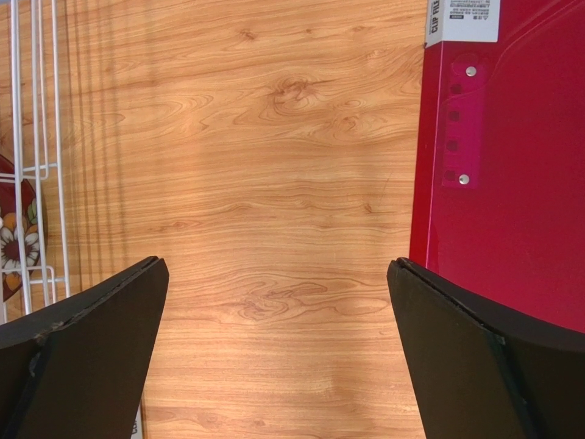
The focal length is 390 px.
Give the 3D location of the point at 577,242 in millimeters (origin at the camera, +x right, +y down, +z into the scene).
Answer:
(215, 18, 304)

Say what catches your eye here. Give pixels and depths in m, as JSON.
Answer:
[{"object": "red mat", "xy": [551, 164], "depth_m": 0.306}]

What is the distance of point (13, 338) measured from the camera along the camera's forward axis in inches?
2.84

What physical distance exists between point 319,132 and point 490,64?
14.5cm

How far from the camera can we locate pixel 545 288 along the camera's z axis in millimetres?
306

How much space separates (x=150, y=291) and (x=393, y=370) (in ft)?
0.846

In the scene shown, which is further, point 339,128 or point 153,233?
point 153,233

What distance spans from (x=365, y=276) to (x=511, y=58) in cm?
20.8

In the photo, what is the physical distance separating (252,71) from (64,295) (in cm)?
28.9

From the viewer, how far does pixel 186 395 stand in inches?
14.12

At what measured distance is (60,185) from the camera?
370mm

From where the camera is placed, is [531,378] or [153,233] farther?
[153,233]

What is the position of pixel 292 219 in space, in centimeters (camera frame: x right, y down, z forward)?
(-0.1, 0.0, 34.9)

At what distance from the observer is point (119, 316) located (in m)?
0.106

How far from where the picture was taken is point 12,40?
0.409 metres

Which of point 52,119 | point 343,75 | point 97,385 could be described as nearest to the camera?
point 97,385

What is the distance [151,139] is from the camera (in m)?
0.376

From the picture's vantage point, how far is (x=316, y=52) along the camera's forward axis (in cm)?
35.1
